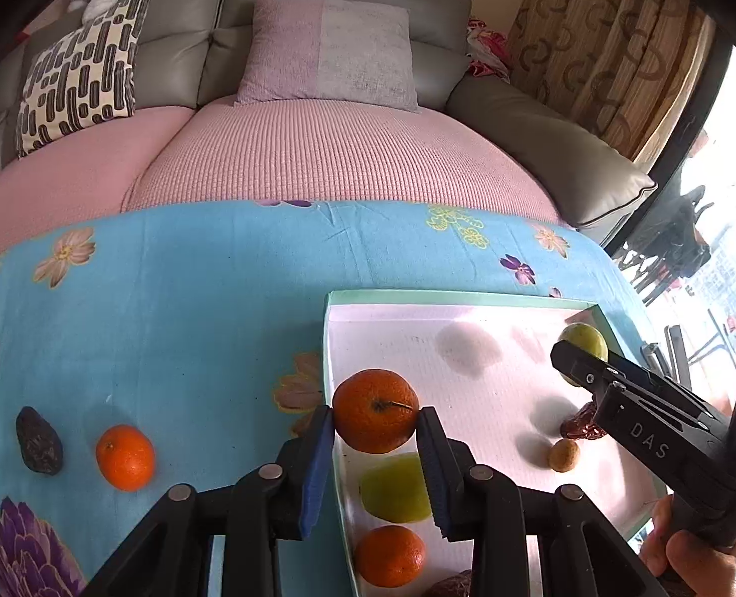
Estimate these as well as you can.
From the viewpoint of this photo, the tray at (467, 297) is 9.3 inches away.
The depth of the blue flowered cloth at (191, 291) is 8.4 inches.
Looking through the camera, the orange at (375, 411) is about 4.2 inches away.
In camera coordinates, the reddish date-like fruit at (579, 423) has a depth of 7.2 inches.
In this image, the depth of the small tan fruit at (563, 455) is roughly 6.5 inches.
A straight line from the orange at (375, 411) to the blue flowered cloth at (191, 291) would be 7.2 inches long.
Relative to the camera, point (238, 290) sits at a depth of 8.8 inches.
